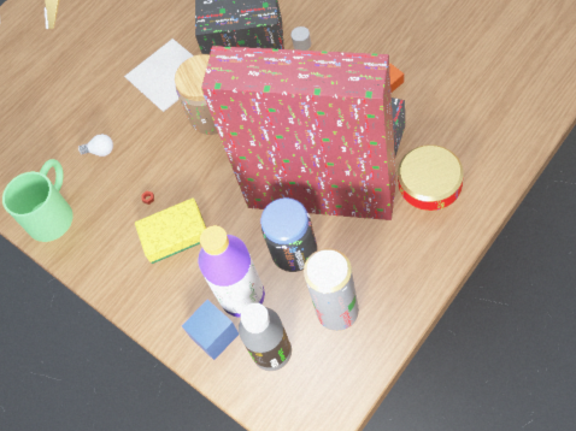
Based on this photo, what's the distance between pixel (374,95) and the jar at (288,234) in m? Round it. 0.22
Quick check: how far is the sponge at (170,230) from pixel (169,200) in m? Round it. 0.07
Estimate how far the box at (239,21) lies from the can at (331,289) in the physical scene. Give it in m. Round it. 0.47
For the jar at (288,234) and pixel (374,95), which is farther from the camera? jar at (288,234)
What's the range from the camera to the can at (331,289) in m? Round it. 0.90
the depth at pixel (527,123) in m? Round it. 1.11
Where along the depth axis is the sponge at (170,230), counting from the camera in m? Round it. 1.08
